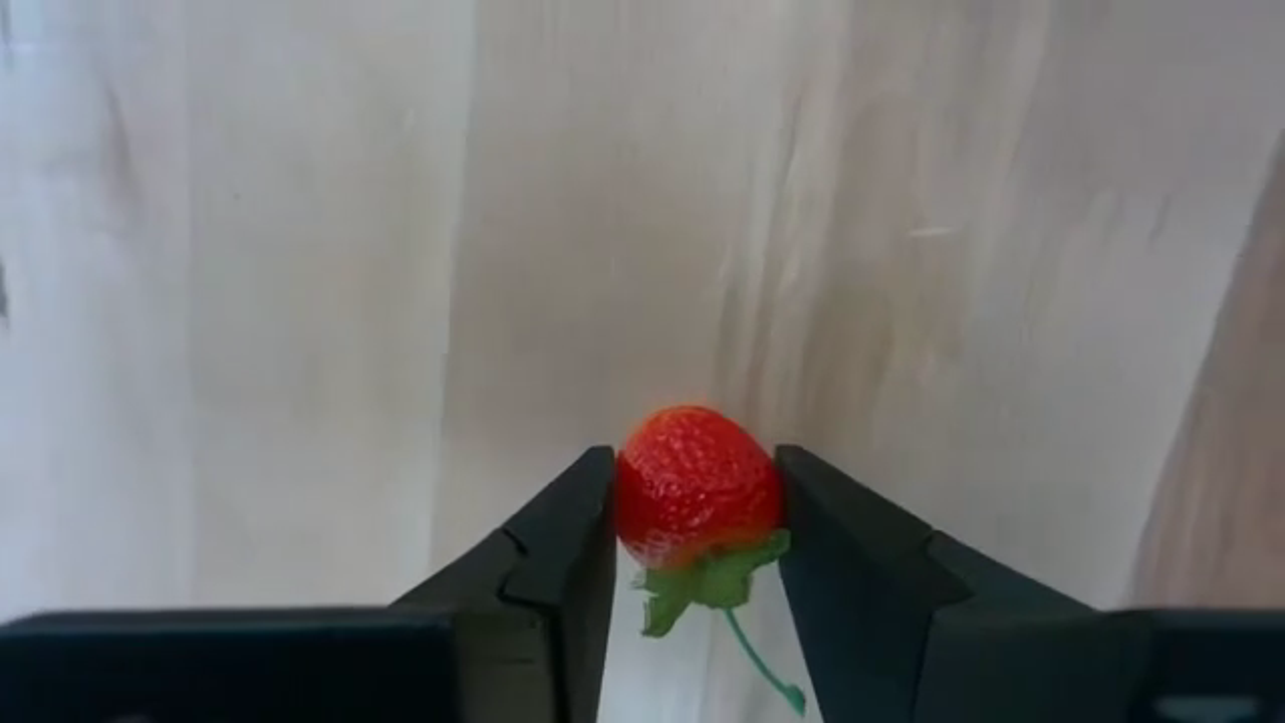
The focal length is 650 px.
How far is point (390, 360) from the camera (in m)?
0.11
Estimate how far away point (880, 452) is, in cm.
11.7
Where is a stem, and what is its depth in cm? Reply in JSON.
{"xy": [792, 693], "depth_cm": 12.7}
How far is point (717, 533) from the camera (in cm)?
9.5
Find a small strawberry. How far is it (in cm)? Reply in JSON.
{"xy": [703, 533], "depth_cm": 9.5}
